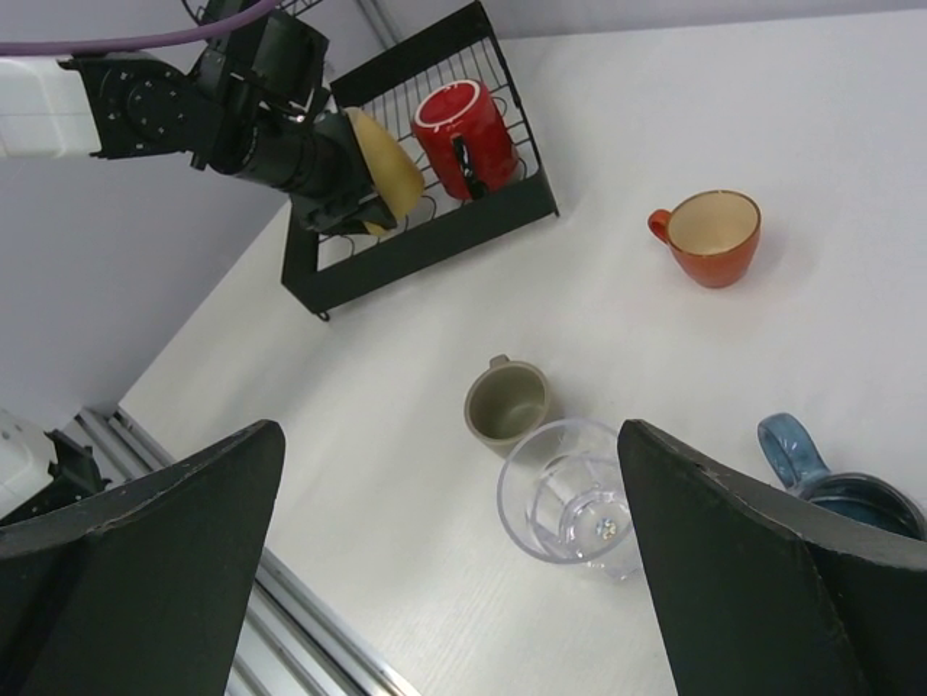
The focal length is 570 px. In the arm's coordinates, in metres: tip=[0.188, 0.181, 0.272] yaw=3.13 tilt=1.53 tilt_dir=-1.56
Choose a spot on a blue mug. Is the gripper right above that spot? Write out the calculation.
Blue mug: pixel (863, 499)
Where the gripper would land: (637, 630)
Offset right in the image ≈ 0.126 m
Offset up in the image ≈ 0.030 m
Image right, in the arm's axes = (cos(yaw), sin(yaw)) = (cos(3.13), sin(3.13)) = (-1.000, 0.012)
Image up, in the arm's axes = (-sin(yaw), cos(yaw)) = (-0.012, -1.000)
Move = offset right · image right + offset up · image up = 0.126 · (-1.000, 0.012) + 0.030 · (-0.012, -1.000) = (-0.126, -0.028) m
Goal = tip + move = (0.188, 0.181) + (-0.126, -0.028) = (0.062, 0.153) m
Distance to move = √((-0.126)² + (-0.028)²) = 0.129 m
Lined up (within 0.02 m)? 0.129 ≥ 0.02, so no
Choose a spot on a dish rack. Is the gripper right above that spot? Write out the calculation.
Dish rack: pixel (329, 268)
Where the gripper would land: (637, 630)
Offset right in the image ≈ -0.223 m
Offset up in the image ≈ 0.328 m
Image right, in the arm's axes = (cos(yaw), sin(yaw)) = (cos(3.13), sin(3.13)) = (-1.000, 0.012)
Image up, in the arm's axes = (-sin(yaw), cos(yaw)) = (-0.012, -1.000)
Move = offset right · image right + offset up · image up = -0.223 · (-1.000, 0.012) + 0.328 · (-0.012, -1.000) = (0.219, -0.331) m
Goal = tip + move = (0.188, 0.181) + (0.219, -0.331) = (0.407, -0.150) m
Distance to move = √(0.219² + (-0.331)²) = 0.397 m
Lined up (within 0.02 m)? 0.397 ≥ 0.02, so no
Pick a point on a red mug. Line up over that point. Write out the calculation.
Red mug: pixel (458, 126)
Where the gripper would land: (637, 630)
Offset right in the image ≈ -0.066 m
Offset up in the image ≈ 0.414 m
Image right, in the arm's axes = (cos(yaw), sin(yaw)) = (cos(3.13), sin(3.13)) = (-1.000, 0.012)
Image up, in the arm's axes = (-sin(yaw), cos(yaw)) = (-0.012, -1.000)
Move = offset right · image right + offset up · image up = -0.066 · (-1.000, 0.012) + 0.414 · (-0.012, -1.000) = (0.061, -0.415) m
Goal = tip + move = (0.188, 0.181) + (0.061, -0.415) = (0.249, -0.234) m
Distance to move = √(0.061² + (-0.415)²) = 0.419 m
Lined up already (within 0.02 m)? 0.419 ≥ 0.02, so no
